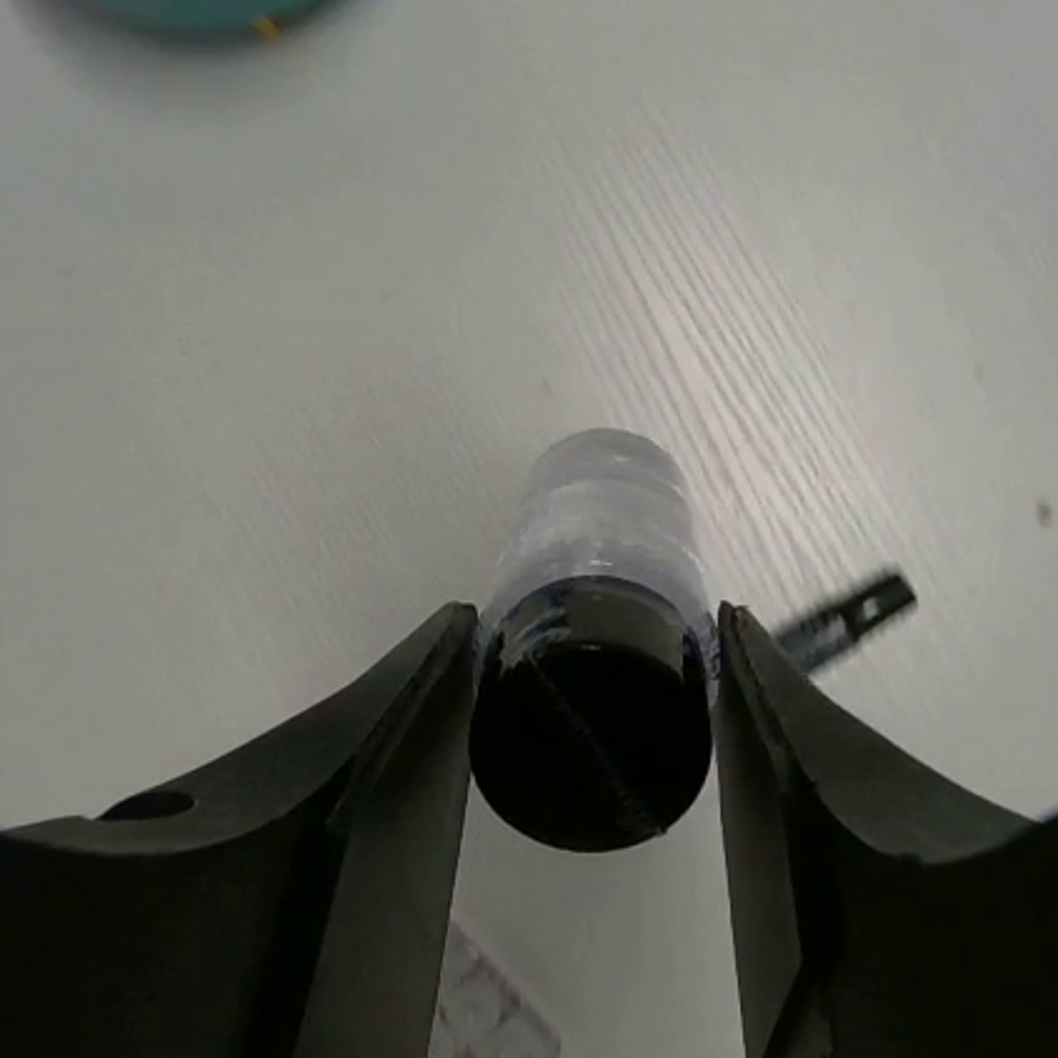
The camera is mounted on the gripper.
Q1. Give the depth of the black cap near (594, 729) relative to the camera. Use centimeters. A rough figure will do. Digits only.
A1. 12

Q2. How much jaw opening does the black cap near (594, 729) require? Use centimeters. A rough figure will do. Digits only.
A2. 3

